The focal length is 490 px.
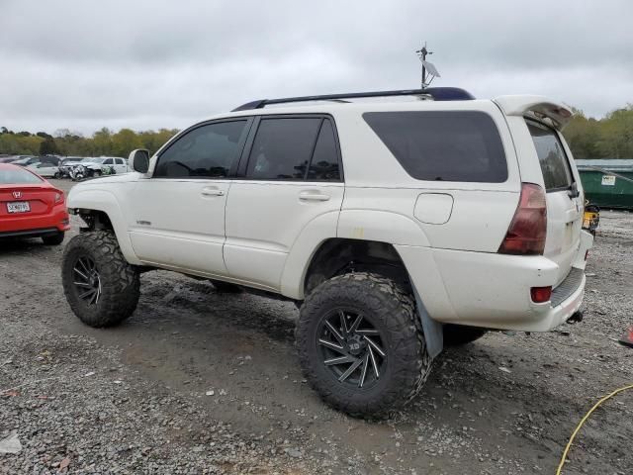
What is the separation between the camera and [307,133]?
3.42 meters

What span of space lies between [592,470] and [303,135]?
2671 mm

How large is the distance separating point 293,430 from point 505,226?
5.66 feet

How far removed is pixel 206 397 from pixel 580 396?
2.64m

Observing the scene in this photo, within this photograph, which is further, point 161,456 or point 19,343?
point 19,343

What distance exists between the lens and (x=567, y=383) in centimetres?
369

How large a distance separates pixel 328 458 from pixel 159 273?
462 cm

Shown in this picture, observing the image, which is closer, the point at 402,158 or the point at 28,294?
the point at 402,158

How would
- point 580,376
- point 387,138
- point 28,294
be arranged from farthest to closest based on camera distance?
1. point 28,294
2. point 580,376
3. point 387,138

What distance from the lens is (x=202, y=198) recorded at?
148 inches

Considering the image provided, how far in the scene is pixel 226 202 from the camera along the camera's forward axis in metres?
3.62

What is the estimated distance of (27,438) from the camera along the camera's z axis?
2811 millimetres

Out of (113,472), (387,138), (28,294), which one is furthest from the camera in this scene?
(28,294)

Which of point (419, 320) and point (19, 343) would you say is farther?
point (19, 343)

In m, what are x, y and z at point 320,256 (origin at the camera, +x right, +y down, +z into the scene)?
(0.03, 0.13, 3.31)

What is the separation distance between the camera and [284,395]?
3.40 metres

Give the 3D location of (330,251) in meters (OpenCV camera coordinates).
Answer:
(0.10, 0.10, 3.32)

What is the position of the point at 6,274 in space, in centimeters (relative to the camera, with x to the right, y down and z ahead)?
(-419, 50, 662)

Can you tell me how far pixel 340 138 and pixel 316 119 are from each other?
0.95ft

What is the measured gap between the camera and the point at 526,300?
2.55 meters

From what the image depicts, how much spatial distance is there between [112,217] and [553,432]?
12.6ft

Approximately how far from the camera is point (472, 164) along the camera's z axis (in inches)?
108

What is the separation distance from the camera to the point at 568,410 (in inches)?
130
